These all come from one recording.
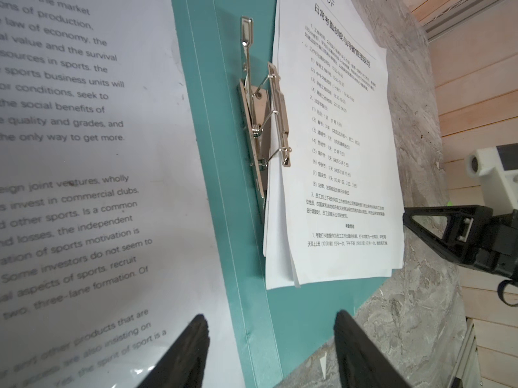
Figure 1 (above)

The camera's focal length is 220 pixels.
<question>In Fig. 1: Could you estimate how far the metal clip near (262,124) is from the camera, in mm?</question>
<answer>roughly 162 mm</answer>
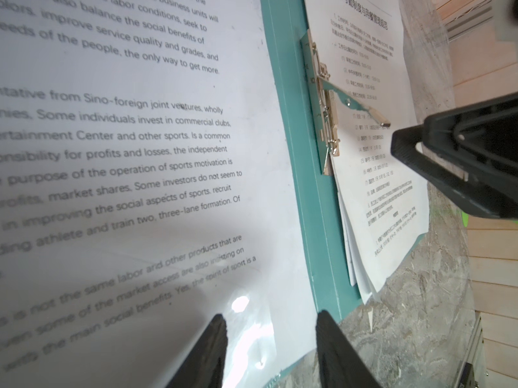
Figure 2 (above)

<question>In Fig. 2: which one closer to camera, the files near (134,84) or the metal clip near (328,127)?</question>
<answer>the files</answer>
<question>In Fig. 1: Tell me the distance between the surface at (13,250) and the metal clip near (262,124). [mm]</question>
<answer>roughly 140 mm</answer>
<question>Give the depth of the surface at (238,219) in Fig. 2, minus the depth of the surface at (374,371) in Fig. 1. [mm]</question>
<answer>60 mm</answer>
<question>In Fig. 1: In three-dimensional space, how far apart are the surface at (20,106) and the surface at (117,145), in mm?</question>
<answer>roughly 34 mm</answer>
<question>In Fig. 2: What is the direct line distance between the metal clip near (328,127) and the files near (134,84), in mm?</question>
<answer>roughly 129 mm</answer>
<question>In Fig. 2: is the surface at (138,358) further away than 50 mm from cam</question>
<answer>yes</answer>
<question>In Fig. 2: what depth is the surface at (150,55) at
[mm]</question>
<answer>roughly 100 mm</answer>
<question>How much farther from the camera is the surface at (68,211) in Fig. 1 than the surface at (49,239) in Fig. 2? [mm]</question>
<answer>24 mm</answer>
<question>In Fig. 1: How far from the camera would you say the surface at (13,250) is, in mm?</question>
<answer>roughly 89 mm</answer>
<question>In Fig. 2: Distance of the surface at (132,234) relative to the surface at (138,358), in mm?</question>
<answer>roughly 45 mm</answer>
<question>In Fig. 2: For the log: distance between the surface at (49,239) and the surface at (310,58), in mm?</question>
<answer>roughly 175 mm</answer>
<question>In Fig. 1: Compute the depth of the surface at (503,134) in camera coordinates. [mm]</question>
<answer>roughly 486 mm</answer>
